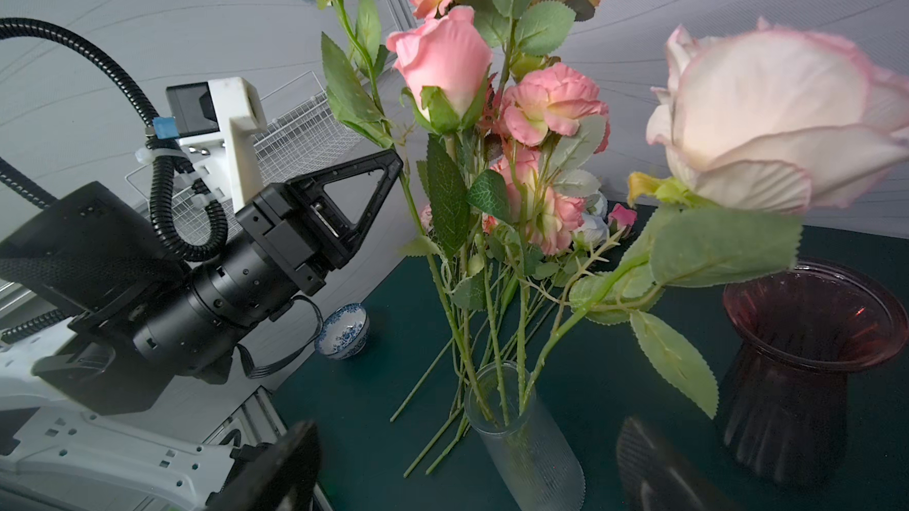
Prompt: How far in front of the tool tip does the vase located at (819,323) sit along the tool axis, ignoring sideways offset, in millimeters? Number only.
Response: 166

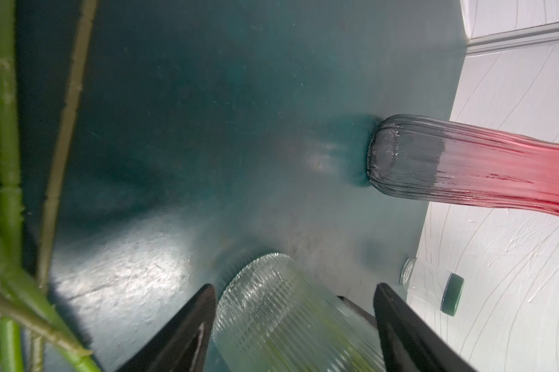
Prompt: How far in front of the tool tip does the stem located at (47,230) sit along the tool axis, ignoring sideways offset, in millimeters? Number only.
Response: 8

